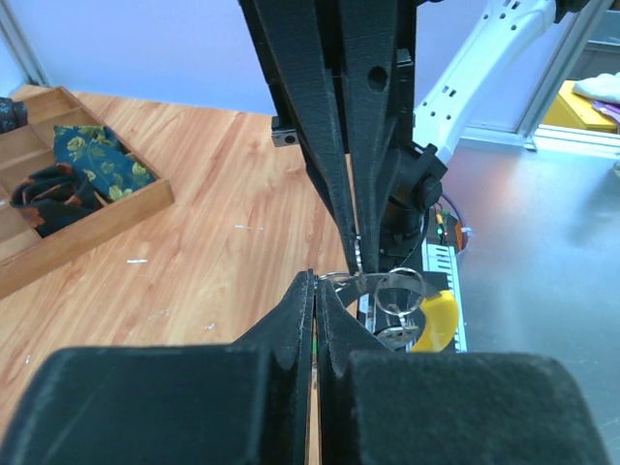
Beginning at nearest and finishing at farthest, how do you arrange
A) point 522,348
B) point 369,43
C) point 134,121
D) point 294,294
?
1. point 294,294
2. point 369,43
3. point 522,348
4. point 134,121

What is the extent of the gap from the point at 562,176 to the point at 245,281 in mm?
586

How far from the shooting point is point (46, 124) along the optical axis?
613 millimetres

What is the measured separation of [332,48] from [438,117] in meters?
0.32

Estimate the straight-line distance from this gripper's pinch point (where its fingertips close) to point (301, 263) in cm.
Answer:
36.4

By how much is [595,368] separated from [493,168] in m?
0.36

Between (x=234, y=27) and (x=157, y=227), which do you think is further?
(x=234, y=27)

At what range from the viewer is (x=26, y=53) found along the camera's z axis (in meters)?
0.76

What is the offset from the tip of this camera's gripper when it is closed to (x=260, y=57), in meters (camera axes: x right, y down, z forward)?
(-0.023, -0.096, 0.014)

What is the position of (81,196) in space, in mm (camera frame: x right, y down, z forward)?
(-299, -51, 478)

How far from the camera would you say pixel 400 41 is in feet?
0.57

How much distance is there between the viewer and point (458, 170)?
26.10 inches

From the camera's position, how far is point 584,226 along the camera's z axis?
59.1cm

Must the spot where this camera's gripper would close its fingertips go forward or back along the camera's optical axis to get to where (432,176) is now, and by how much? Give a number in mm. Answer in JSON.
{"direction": "forward", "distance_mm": 294}

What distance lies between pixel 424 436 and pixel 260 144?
0.68 metres

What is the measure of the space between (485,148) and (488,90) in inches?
12.37

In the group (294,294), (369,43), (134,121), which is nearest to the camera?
(294,294)

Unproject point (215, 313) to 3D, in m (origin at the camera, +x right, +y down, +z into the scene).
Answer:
(-0.122, 0.094, 0.457)

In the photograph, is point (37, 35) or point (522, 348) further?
point (37, 35)

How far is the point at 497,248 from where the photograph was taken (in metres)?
0.55

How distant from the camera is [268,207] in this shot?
0.58 metres

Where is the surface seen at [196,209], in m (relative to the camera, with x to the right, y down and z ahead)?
(-0.179, -0.039, 0.565)

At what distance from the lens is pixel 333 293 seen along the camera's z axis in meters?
0.12

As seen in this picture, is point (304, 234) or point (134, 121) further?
point (134, 121)

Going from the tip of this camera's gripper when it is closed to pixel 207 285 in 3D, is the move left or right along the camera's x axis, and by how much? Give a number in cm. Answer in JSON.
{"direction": "left", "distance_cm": 13.7}

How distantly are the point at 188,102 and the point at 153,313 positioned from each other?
20.32 inches

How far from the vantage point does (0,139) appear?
0.57 m
